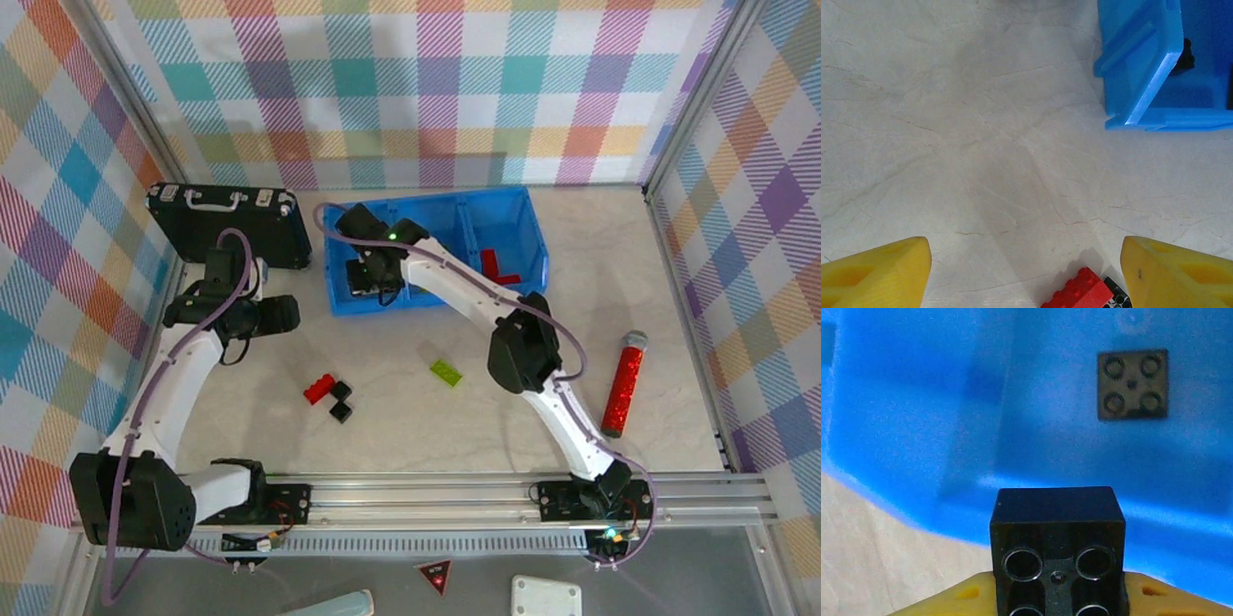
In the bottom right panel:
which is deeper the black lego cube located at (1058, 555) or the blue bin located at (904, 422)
blue bin
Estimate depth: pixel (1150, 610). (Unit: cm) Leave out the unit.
6.9
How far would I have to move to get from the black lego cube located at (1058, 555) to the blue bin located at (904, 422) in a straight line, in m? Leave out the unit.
0.073
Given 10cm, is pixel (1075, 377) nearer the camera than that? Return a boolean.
False
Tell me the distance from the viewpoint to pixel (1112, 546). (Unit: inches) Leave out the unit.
3.3
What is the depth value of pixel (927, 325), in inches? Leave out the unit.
5.0
